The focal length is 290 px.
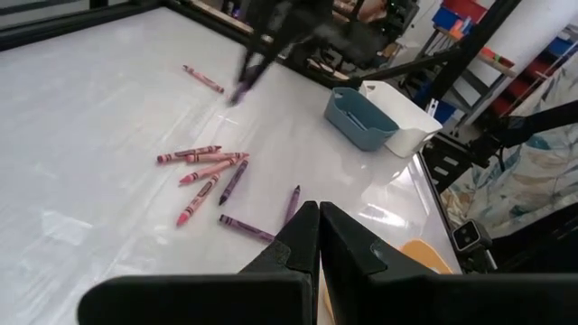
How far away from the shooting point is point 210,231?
311 millimetres

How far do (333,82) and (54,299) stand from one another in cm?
69.7

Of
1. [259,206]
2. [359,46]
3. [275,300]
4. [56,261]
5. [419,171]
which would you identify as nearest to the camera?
[275,300]

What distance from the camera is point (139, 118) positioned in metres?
0.392

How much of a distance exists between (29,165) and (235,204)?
7.91 inches

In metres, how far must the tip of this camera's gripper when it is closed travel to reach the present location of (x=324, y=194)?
0.358

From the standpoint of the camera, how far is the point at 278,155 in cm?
48.5

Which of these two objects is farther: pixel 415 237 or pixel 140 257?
pixel 415 237

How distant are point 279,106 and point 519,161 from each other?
130.3 centimetres

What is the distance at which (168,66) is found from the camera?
1.752ft

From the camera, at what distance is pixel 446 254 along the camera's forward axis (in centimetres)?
46.2

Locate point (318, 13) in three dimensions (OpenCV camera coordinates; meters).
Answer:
(0.025, -0.139, 0.269)

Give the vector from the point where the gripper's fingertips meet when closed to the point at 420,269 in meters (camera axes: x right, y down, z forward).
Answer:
(0.016, 0.002, -0.051)

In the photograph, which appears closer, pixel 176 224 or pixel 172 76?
pixel 176 224

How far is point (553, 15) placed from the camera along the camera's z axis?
1.898 metres

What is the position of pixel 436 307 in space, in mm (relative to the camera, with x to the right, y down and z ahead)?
(18, 18, 36)

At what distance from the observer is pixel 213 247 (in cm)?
29.7

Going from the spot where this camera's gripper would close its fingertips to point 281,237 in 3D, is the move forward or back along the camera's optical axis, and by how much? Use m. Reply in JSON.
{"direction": "back", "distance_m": 0.034}

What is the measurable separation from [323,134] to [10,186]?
0.485 m

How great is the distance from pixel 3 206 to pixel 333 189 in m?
0.396

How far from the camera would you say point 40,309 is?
19.3cm

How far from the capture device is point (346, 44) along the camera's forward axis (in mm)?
285

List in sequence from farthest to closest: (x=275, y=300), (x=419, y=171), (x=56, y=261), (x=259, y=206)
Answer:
(x=419, y=171) → (x=259, y=206) → (x=56, y=261) → (x=275, y=300)

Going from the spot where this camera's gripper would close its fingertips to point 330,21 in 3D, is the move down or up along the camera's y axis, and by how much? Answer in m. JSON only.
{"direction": "up", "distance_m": 0.152}

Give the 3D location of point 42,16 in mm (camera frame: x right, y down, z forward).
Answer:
(-359, -213, 418)

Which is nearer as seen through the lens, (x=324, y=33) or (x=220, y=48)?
(x=324, y=33)

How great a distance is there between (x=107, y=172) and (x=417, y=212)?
503 mm
